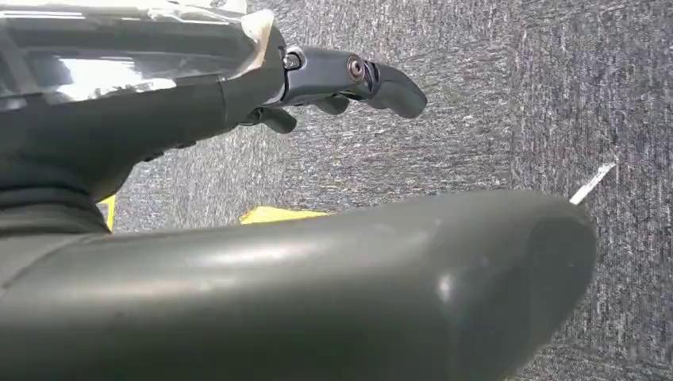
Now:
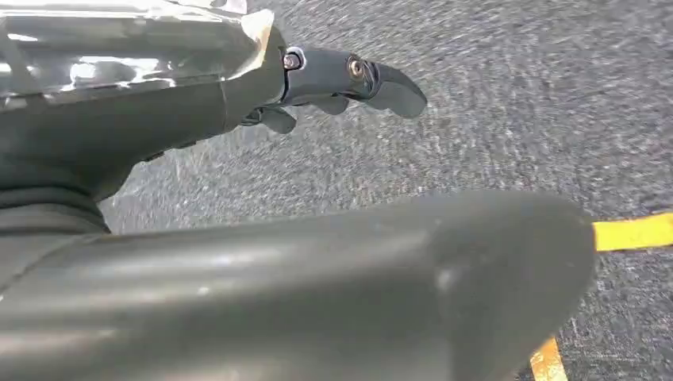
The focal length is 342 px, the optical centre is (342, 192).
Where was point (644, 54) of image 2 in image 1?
out of view
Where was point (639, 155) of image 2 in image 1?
out of view
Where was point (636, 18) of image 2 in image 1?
out of view
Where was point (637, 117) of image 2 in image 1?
out of view
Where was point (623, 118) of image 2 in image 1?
out of view
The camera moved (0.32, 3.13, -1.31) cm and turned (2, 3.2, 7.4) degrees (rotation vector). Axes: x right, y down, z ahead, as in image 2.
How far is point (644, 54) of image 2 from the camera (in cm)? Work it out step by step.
In image 1: out of view, so can't triangulate
Depth by eye ≈ 39.0 cm
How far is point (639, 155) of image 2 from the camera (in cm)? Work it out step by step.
In image 1: out of view, so can't triangulate
Depth by eye ≈ 39.0 cm
